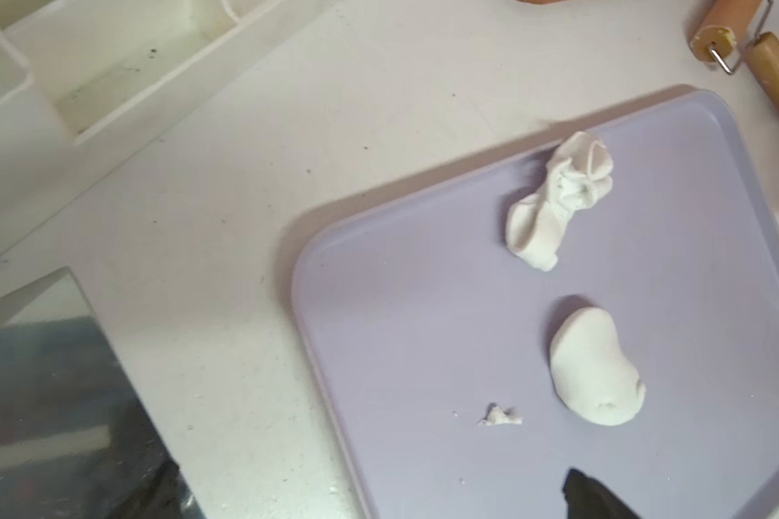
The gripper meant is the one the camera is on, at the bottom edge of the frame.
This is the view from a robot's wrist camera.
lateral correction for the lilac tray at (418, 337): right
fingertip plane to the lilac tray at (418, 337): 14cm
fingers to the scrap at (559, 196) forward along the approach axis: 20cm
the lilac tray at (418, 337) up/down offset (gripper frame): down: 6cm
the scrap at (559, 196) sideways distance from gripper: right: 12cm
